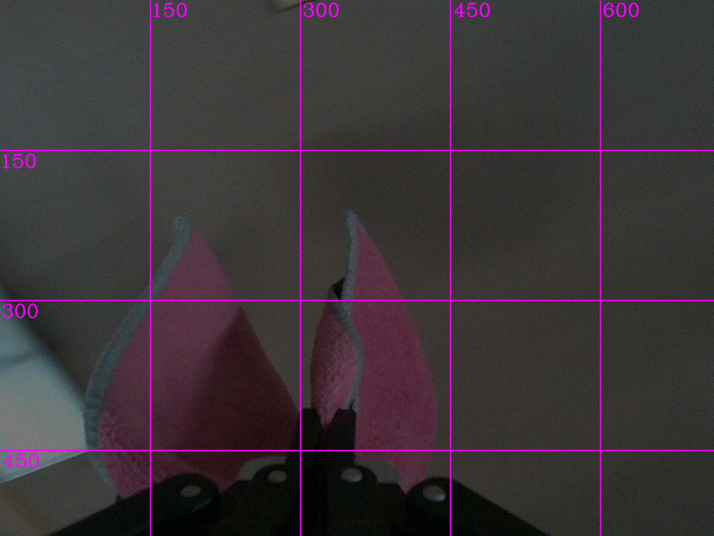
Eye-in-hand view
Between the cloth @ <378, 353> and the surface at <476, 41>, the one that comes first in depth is the cloth @ <378, 353>.
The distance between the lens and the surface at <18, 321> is 15.6 inches.
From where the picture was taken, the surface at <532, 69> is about 14.9 inches away.
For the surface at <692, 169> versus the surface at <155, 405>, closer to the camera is the surface at <155, 405>.
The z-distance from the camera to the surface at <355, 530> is 3.6 inches.
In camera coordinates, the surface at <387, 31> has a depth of 13.8 inches.
